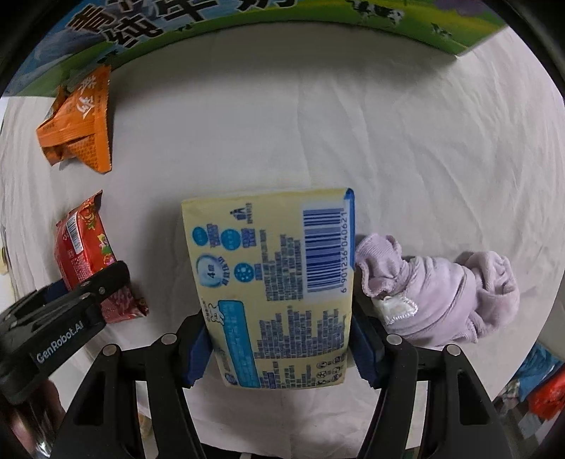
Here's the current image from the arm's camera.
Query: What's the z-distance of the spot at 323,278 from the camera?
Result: 7.6 cm
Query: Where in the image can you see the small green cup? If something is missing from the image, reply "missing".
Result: missing
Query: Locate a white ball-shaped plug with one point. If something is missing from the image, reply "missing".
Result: missing
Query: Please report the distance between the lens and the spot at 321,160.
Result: 10.9 cm
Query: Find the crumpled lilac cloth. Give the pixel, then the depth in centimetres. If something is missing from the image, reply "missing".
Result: 438,296, 9.6 cm
